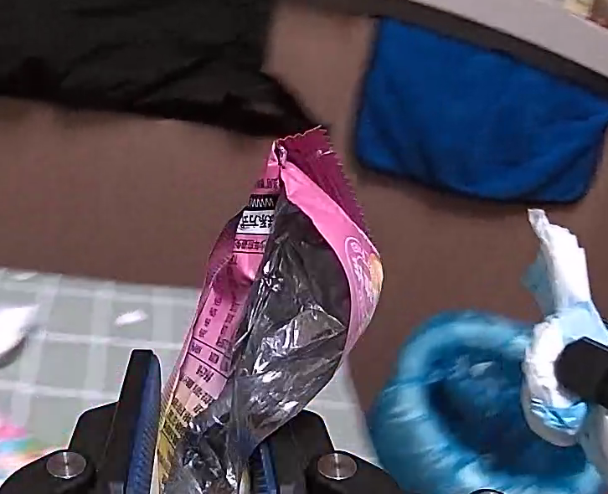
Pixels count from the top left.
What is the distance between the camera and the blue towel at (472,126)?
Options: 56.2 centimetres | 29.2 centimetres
56.2 centimetres
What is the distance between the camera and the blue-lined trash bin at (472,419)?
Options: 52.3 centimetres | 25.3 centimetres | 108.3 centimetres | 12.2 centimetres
52.3 centimetres
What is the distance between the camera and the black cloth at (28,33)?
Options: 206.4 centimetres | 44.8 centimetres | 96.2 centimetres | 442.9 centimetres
44.8 centimetres
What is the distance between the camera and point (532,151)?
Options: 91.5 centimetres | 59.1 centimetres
59.1 centimetres
